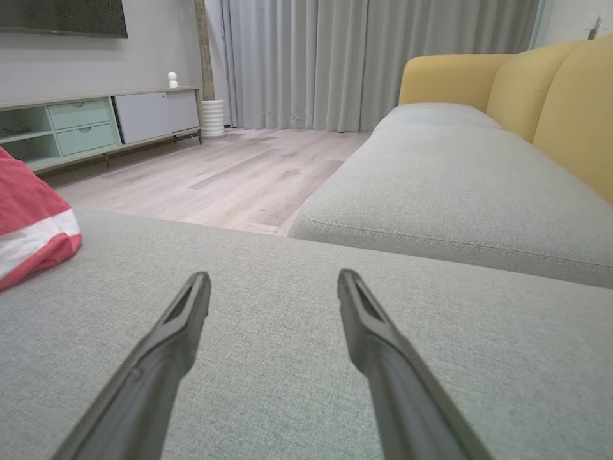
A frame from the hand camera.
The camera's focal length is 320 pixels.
The estimated depth of the spot at <312, 24> from the camera is 332 centimetres.
Of the spot at <148, 255> and the spot at <497, 103>, the one nearer the lens is the spot at <148, 255>.
Out of the spot at <35, 299> and the spot at <57, 50>, closest to the camera is the spot at <35, 299>.
The distance between the lens and the spot at <55, 154> is 175 centimetres.
Measured from the camera, the spot at <212, 322> is 23 centimetres away.
Measured point to point, the spot at <497, 103> and the spot at <57, 50> are 280 centimetres apart.
A string stretched from the spot at <148, 255> to the spot at <212, 322> would measure 15 centimetres.
